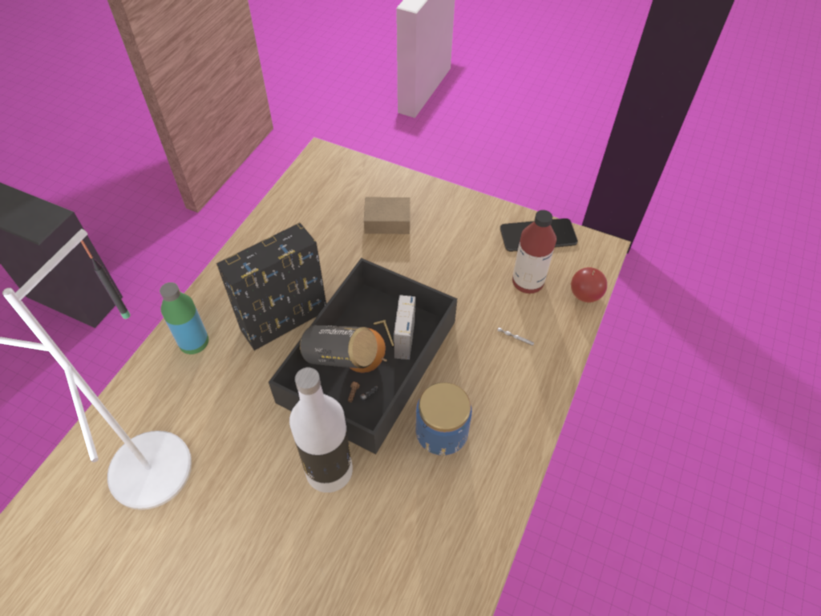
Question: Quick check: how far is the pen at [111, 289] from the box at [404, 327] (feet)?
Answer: 1.6 ft

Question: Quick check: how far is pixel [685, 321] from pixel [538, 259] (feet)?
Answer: 4.2 ft

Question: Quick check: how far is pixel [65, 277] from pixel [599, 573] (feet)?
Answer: 5.8 ft

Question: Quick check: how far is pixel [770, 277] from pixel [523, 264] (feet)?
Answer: 5.2 ft

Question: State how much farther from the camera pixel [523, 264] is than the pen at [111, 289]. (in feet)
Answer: 1.4 ft

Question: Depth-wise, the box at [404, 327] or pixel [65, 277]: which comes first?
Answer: the box at [404, 327]

